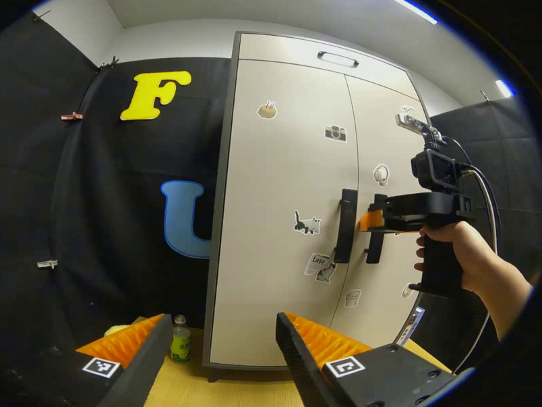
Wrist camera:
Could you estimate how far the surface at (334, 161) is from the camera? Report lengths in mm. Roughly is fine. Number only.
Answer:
404
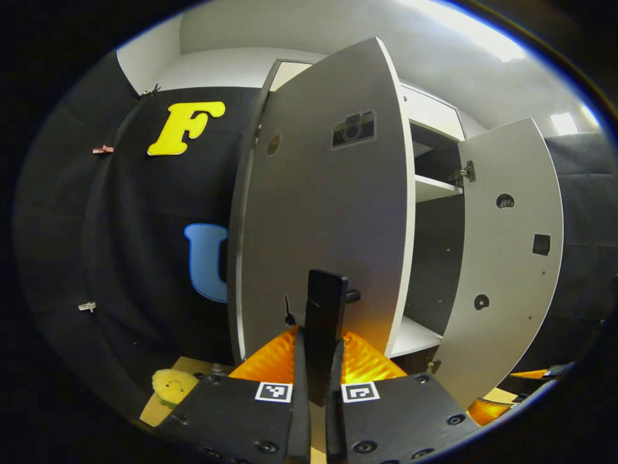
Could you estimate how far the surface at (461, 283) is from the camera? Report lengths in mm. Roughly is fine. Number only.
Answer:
383
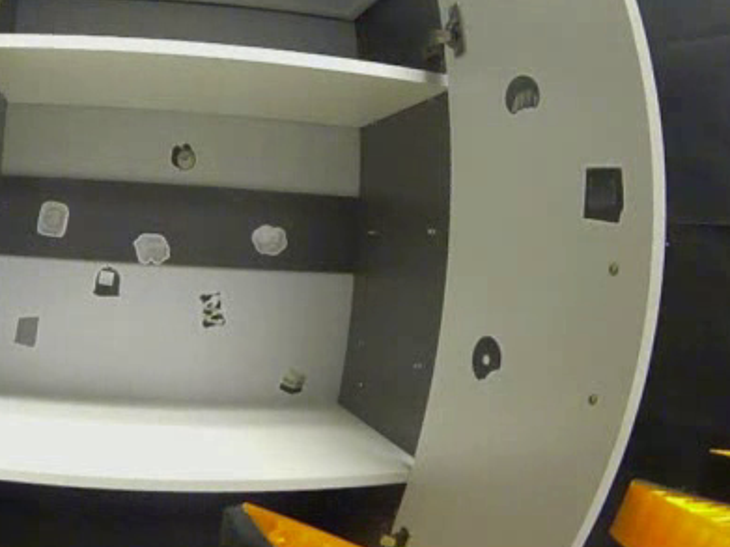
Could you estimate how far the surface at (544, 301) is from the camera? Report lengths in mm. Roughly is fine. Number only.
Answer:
465
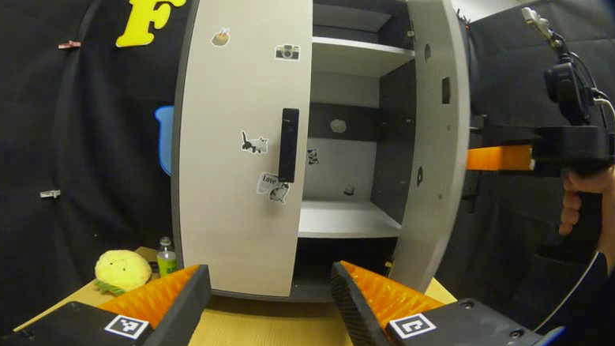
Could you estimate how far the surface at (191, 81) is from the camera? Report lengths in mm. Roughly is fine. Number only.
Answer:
436
